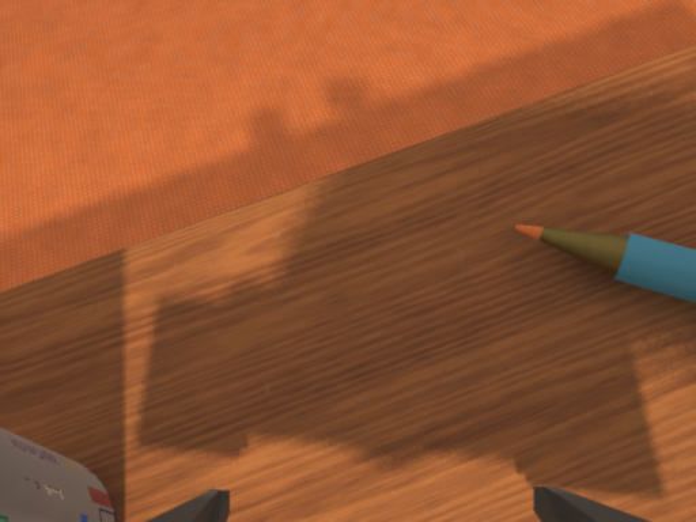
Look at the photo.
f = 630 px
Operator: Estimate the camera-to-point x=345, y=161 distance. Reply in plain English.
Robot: The camera is 120.7 cm from point x=345, y=161.
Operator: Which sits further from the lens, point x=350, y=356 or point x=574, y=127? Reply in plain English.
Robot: Point x=574, y=127 is further away.
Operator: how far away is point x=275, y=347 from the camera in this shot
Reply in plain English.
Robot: 19.5 cm.
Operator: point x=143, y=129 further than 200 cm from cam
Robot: no
